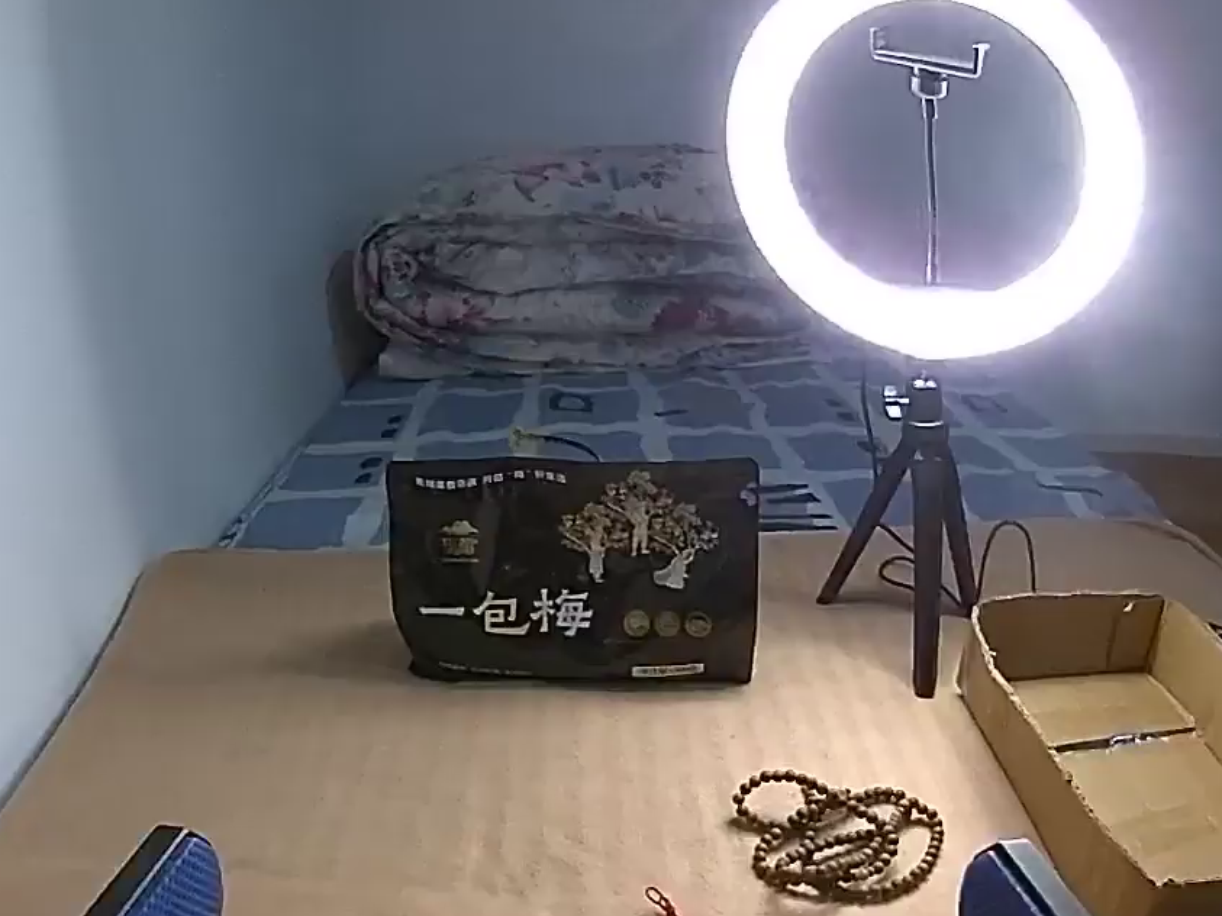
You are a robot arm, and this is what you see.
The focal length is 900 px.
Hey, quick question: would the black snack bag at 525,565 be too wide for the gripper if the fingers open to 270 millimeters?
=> no
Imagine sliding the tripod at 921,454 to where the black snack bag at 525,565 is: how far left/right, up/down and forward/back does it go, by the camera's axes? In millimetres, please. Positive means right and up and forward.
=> -260, -74, 12
